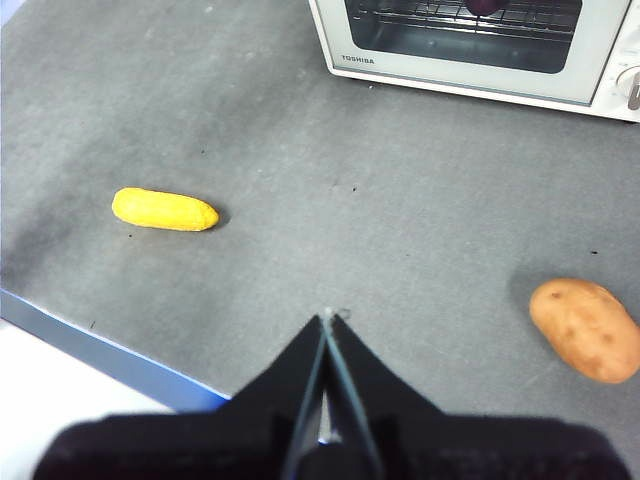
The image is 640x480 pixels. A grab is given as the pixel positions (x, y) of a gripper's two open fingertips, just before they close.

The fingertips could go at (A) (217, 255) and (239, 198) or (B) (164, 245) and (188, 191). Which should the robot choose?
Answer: B

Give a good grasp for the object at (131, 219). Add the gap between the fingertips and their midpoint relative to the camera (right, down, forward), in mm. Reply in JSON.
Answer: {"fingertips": [[145, 240], [177, 192]], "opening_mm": 69, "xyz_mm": [-199, -27, 540]}

